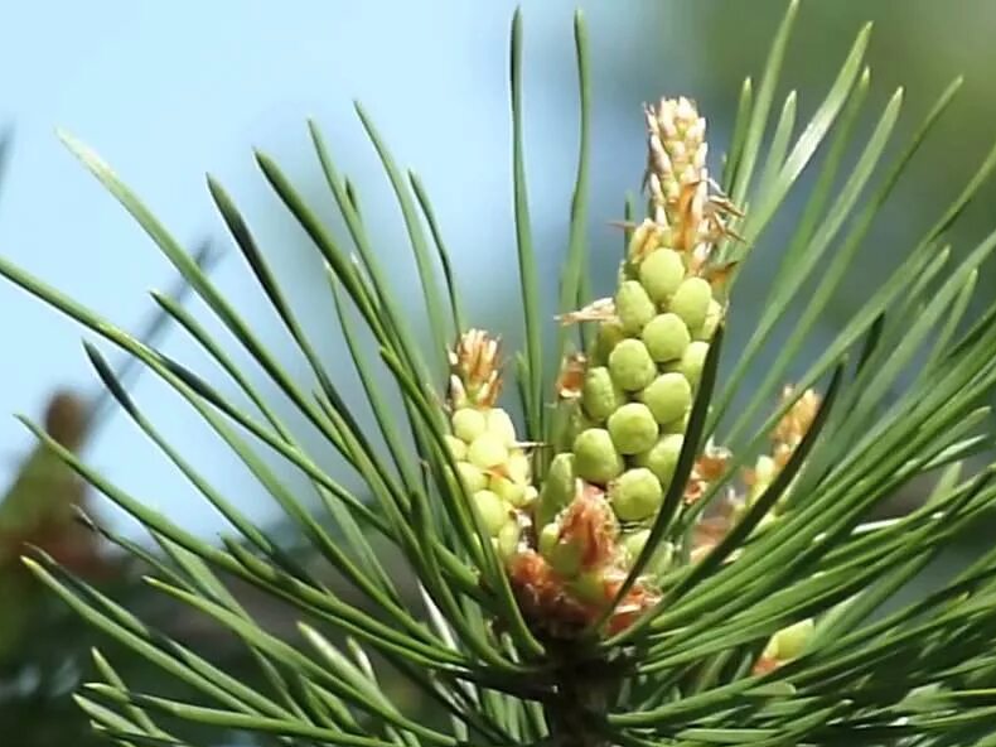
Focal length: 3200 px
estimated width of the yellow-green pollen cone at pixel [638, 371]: 1 centimetre.
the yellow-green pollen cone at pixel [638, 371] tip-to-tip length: 3 centimetres.
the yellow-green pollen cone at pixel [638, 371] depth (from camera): 23 centimetres.
